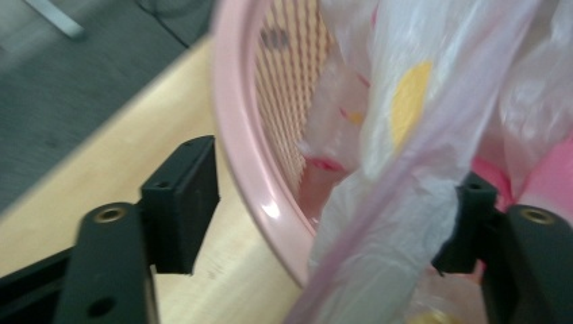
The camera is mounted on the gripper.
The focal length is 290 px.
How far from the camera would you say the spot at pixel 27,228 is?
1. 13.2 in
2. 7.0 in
1
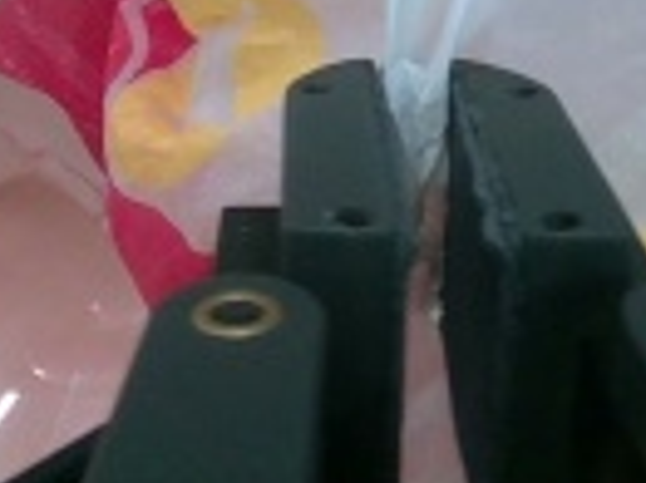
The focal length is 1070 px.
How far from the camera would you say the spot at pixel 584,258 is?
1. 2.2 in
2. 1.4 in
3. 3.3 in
3
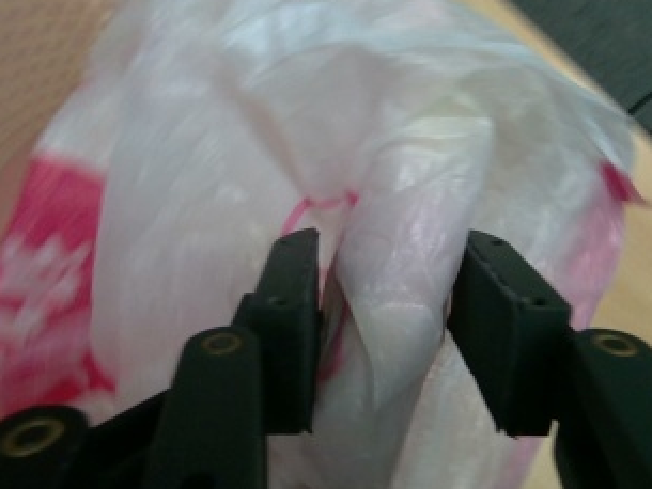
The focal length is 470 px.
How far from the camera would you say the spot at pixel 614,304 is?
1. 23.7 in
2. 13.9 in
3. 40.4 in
2
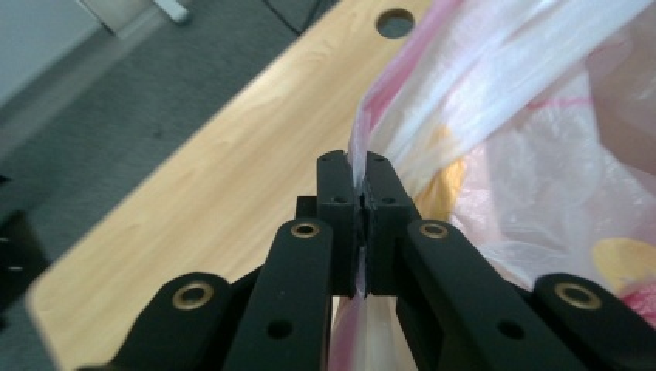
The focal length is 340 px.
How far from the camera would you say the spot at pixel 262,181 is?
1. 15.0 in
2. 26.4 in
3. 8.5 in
1
